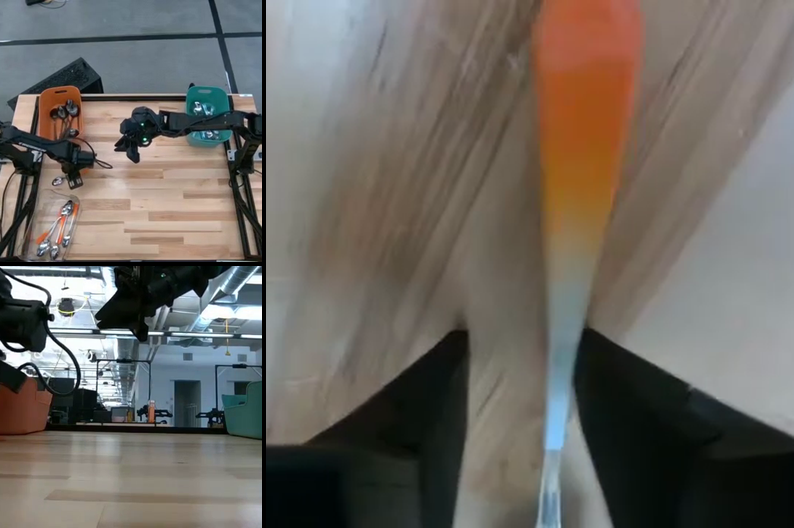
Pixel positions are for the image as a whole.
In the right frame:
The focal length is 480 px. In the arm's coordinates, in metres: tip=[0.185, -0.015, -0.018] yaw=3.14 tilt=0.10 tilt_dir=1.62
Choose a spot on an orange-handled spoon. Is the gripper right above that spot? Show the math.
Orange-handled spoon: pixel (579, 175)
Where the gripper would land: (518, 351)
Offset right in the picture ≈ 0.008 m
Offset up in the picture ≈ 0.043 m
Picture right, in the arm's axes = (cos(yaw), sin(yaw)) = (cos(3.14), sin(3.14)) = (-1.000, 0.002)
Picture up, in the arm's axes = (-sin(yaw), cos(yaw)) = (-0.002, -1.000)
Move = offset right × picture right + offset up × picture up = 0.008 × (-1.000, 0.002) + 0.043 × (-0.002, -1.000) = (-0.008, -0.043) m
New position = tip + move = (0.185, -0.015) + (-0.008, -0.043) = (0.177, -0.058) m
Distance to move = √((-0.008)² + (-0.043)²) = 0.044 m
Lined up (within 0.02 m)? 0.044 ≥ 0.02, so no
